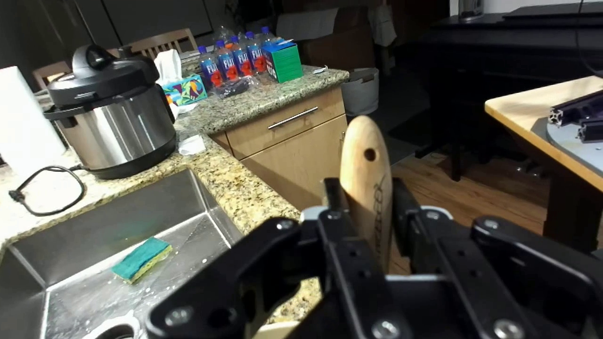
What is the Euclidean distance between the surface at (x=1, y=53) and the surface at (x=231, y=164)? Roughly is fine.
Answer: 278 centimeters
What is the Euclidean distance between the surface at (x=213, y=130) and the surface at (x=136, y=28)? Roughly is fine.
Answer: 378 centimeters
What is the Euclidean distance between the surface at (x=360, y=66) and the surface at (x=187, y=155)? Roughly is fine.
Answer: 265 centimeters
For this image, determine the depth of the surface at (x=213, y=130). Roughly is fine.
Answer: 105 centimeters
